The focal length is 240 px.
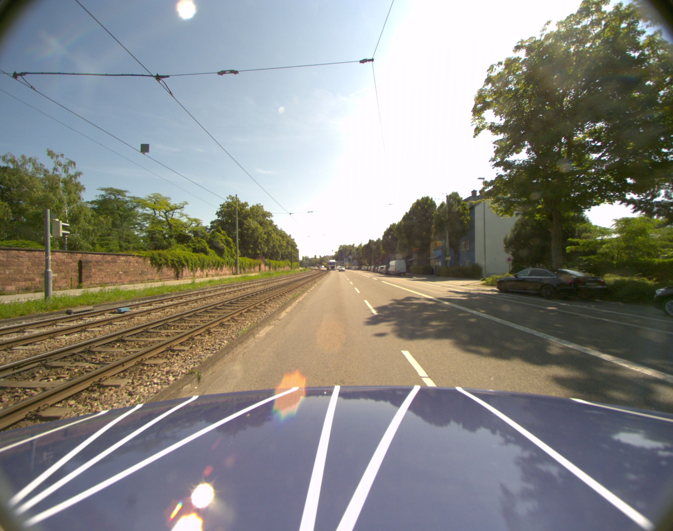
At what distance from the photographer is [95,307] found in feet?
27.9

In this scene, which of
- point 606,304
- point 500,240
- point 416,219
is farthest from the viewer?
point 416,219

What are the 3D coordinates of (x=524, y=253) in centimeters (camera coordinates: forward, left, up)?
(1997, -1581, 124)

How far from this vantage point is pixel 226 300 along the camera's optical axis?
452 inches

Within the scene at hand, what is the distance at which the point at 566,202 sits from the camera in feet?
42.7

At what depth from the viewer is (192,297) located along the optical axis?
41.4 ft

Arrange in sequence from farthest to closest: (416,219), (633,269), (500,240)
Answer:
(416,219) → (500,240) → (633,269)

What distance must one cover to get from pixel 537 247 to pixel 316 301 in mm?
18970

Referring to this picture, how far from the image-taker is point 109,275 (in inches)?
586

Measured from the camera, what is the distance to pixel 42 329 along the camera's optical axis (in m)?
6.22

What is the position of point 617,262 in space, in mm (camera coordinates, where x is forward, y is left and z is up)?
(13960, -16512, 335)

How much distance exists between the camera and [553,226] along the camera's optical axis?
1424cm

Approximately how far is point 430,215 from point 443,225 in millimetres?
8061

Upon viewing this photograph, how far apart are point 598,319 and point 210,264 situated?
2970 cm

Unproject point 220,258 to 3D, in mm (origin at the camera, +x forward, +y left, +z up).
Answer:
(29154, 14484, 1147)

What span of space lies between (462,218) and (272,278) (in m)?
24.9

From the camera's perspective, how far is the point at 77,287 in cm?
1310

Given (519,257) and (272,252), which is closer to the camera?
(519,257)

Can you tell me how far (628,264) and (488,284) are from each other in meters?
7.06

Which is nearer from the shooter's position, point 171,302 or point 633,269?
point 171,302

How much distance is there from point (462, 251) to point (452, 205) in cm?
779

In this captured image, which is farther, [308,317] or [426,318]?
[308,317]

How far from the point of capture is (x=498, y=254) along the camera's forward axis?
30685 millimetres
